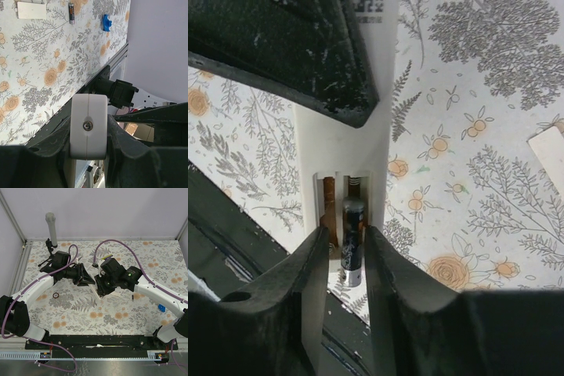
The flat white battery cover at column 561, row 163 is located 22.3 cm from the end effector's fingertips.
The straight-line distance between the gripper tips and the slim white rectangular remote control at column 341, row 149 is 4.2 cm.
